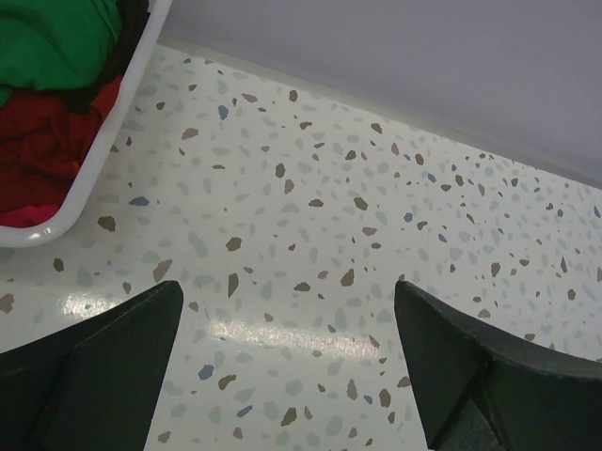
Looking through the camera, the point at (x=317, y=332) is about 406 millimetres away.
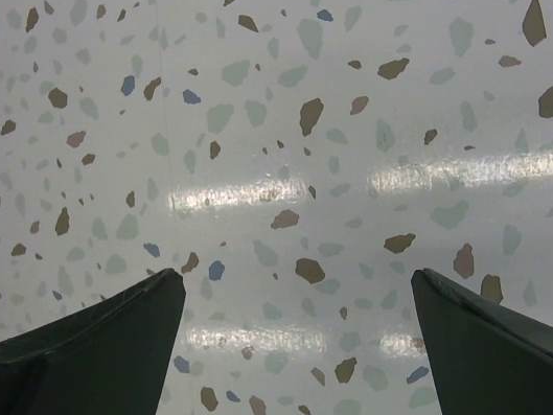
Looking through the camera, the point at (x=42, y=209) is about 361 millimetres away.
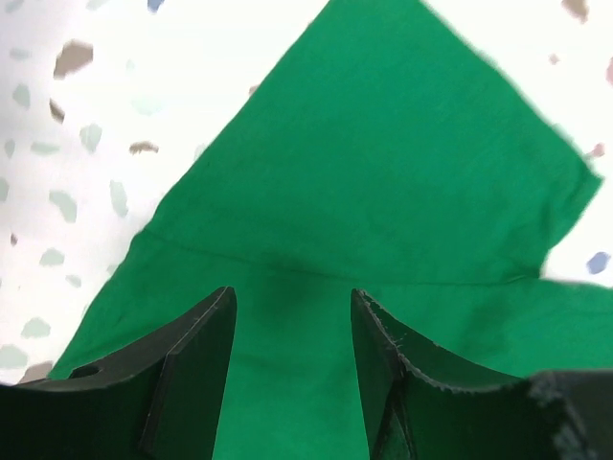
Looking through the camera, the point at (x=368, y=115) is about 191 millimetres away.
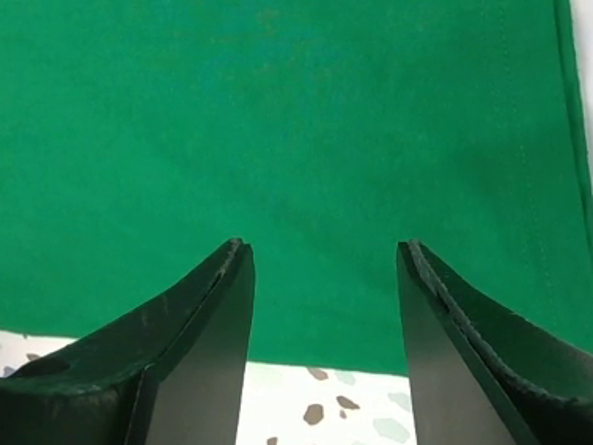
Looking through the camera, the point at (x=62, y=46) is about 253 millimetres away.
